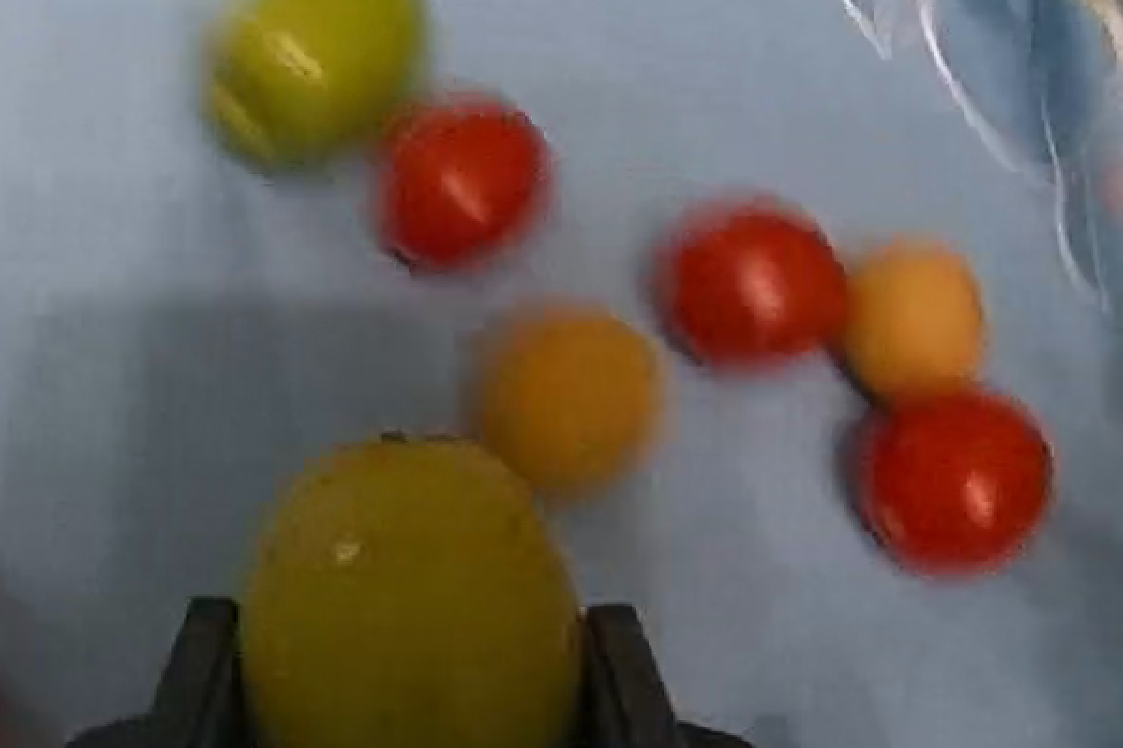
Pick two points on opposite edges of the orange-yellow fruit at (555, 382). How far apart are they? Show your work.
Actual size ≈ 2.6 cm
Edge pixels: (498, 327), (639, 463)
Size in the image = √((639 - 498)² + (463 - 327)²) = 196 px
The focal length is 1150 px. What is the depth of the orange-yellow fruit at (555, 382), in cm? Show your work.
Depth = focal length · actual size / size in the image = 1150 · 2.6 / 196 = 15.3 cm
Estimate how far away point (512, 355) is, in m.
0.152
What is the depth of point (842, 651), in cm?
15.2
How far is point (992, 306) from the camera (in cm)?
19.3
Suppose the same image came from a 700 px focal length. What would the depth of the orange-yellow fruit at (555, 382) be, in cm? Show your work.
Depth = focal length · actual size / size in the image = 700 · 2.6 / 196 = 9.3 cm
